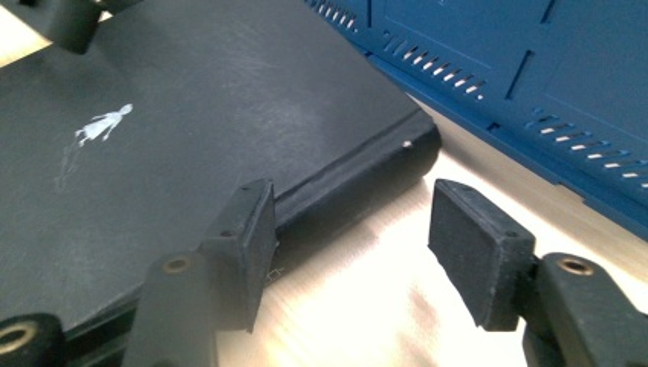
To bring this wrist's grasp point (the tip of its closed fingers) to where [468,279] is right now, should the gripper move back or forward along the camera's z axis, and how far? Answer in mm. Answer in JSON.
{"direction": "back", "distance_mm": 32}

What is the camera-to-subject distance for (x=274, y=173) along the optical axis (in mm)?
104

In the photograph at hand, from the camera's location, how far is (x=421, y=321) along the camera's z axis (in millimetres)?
122

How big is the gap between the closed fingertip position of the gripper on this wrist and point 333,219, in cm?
1.7

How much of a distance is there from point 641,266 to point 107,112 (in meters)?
0.213

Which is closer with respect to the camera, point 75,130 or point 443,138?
point 75,130

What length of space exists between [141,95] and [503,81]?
151 millimetres

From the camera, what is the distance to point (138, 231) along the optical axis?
96 mm

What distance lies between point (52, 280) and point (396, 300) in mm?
110

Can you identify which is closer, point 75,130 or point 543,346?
point 543,346

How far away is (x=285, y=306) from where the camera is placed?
5.12 inches

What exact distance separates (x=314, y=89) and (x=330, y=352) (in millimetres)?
97

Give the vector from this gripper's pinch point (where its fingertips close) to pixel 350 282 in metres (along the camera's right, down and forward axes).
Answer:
(0.002, 0.033, 0.020)

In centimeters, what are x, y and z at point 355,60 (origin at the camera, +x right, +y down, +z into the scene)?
(1.3, -5.0, 13.6)

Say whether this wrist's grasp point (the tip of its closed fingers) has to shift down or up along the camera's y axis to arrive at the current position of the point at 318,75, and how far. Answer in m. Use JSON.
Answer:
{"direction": "up", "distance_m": 0.049}

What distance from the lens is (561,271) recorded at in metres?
0.062

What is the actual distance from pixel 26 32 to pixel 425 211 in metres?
0.329

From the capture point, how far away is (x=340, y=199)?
0.104 meters

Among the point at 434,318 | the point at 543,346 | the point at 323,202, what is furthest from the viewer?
the point at 434,318

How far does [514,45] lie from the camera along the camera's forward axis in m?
0.125

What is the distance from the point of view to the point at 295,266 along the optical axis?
5.39 inches

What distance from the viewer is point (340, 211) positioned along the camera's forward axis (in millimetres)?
125

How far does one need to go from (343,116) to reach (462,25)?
2.74 inches

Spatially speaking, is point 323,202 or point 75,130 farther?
point 75,130

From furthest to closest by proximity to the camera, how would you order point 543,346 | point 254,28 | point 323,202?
point 254,28 → point 323,202 → point 543,346

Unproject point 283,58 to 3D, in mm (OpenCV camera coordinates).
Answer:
(-17, -52, 140)

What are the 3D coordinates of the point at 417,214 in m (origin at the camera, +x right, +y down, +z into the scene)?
(0.041, 0.014, 0.144)
